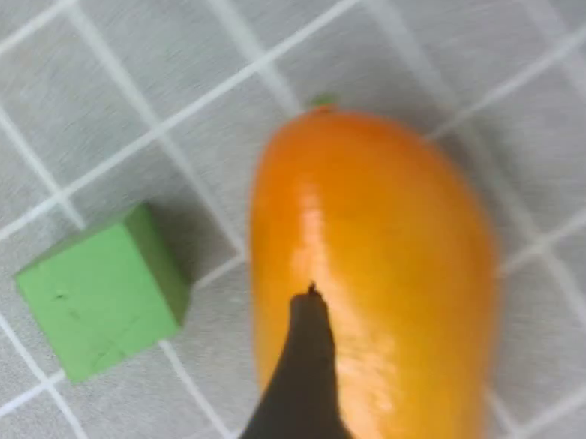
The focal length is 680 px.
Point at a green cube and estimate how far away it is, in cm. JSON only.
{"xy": [103, 289], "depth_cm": 18.2}
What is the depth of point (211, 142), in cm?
21.6
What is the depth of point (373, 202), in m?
0.163
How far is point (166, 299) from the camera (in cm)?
18.5
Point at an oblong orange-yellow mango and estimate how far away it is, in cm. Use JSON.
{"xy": [370, 258], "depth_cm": 16.0}
